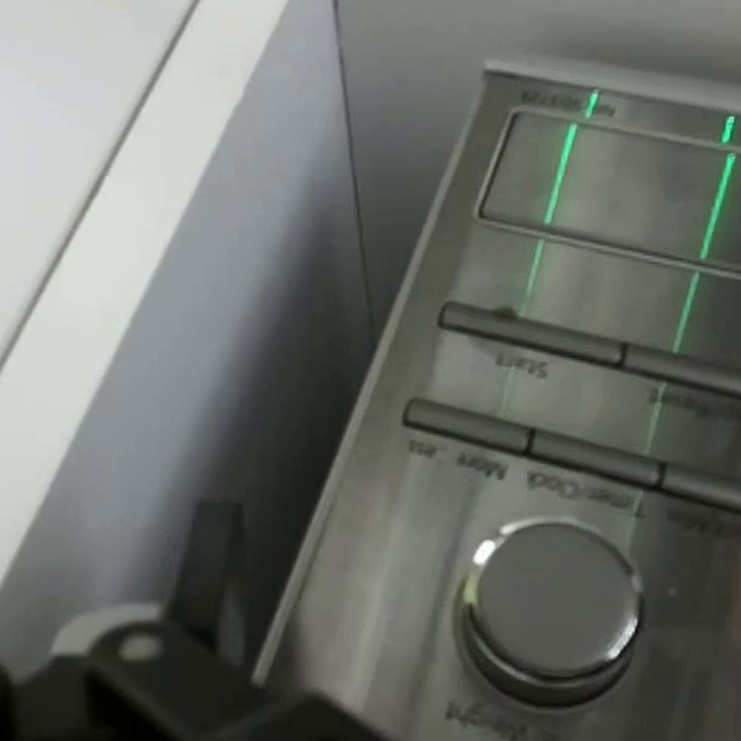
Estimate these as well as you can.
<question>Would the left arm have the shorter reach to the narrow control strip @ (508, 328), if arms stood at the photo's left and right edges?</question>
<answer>no</answer>
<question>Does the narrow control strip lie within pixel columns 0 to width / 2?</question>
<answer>no</answer>
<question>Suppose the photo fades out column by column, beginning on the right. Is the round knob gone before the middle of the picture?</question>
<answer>yes</answer>
